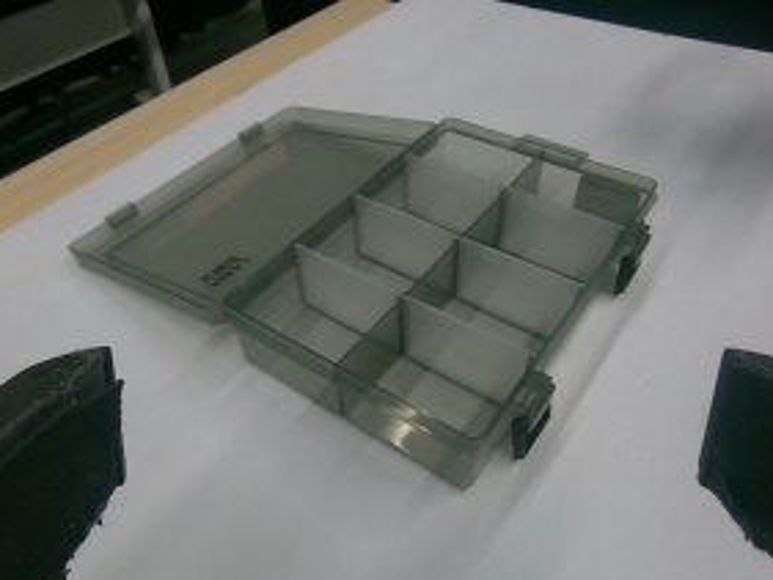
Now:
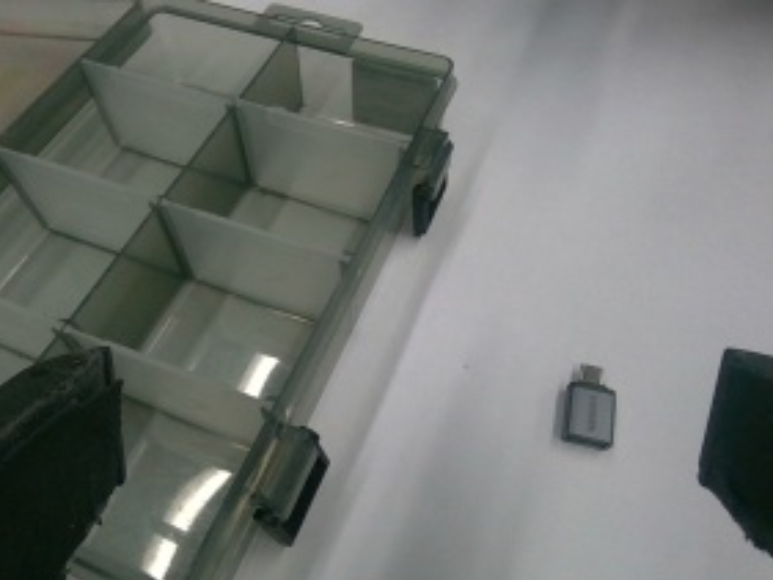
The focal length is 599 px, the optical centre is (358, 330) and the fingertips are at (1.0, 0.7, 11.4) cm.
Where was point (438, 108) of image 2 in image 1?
[644, 211]
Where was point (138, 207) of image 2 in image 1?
[445, 241]
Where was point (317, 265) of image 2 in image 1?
[559, 289]
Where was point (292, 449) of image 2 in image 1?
[540, 389]
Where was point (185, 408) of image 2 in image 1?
[459, 365]
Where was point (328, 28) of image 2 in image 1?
[565, 153]
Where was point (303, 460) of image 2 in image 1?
[544, 400]
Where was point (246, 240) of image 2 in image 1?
[511, 269]
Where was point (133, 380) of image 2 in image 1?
[429, 340]
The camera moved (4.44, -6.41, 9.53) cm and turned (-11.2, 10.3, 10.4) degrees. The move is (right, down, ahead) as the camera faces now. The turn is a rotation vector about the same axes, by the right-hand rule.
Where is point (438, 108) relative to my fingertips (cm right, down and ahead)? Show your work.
In image 1: (644, 211)
Lens distortion: small
Without the rotation = (644, 211) rotated by (11.2, -10.3, -10.4) degrees = (499, 54)
Parallax in x = 499 − 438 = 61 px
Pixels from centre = 499 − 358 = 141 px
Depth = (focal length × move right − pixels from centre × move ahead) ÷ parallax = (599 × 4.44 − 141 × 9.53) ÷ 61 = (2659.56 − 1343.73) ÷ 61 = 1315.83 ÷ 61 = 21.6 cm
Right of the camera = (x − centre x) × depth ÷ focal length = (438 − 358) × 21.6 ÷ 599 = 2.9 cm
Down from the camera = (y − centre y) × depth ÷ focal length = (108 − 330) × 21.6 ÷ 599 = -8.0 cm
Offset = (right, down, depth) − fingertips = (2.9, -8.0, 21.6) − (1.0, 0.7, 11.4) = (1.9, -8.7, 10.2) cm
Would the fingertips close on that exact spot? no
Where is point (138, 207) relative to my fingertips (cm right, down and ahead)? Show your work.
In image 1: (445, 241)
Lens distortion: small
Without the rotation = (445, 241) rotated by (11.2, -10.3, -10.4) degrees = (309, 112)
Parallax in x = 309 − 138 = 171 px
Pixels from centre = 309 − 358 = -49 px
Depth = (focal length × move right − pixels from centre × move ahead) ÷ parallax = (599 × 4.44 − (-49) × 9.53) ÷ 171 = (2659.56 − (-466.97)) ÷ 171 = 3126.53 ÷ 171 = 18.3 cm
Right of the camera = (x − centre x) × depth ÷ focal length = (138 − 358) × 18.3 ÷ 599 = -6.7 cm
Down from the camera = (y − centre y) × depth ÷ focal length = (207 − 330) × 18.3 ÷ 599 = -3.8 cm
Offset = (right, down, depth) − fingertips = (-6.7, -3.8, 18.3) − (1.0, 0.7, 11.4) = (-7.7, -4.5, 6.9) cm
Would the fingertips close on that exact spot? no
